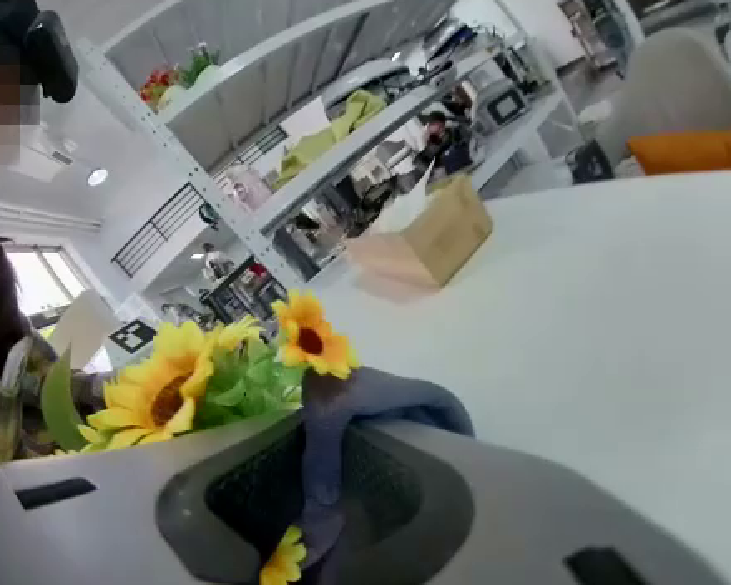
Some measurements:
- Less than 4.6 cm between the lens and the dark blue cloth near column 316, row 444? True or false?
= false
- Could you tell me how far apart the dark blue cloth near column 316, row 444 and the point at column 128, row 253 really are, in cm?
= 797.8
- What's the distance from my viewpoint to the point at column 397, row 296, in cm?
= 35.5
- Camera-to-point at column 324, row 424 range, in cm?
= 8.7
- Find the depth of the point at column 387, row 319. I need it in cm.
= 32.4
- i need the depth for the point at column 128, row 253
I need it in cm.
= 489.4
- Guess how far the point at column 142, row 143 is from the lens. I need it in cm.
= 429.4
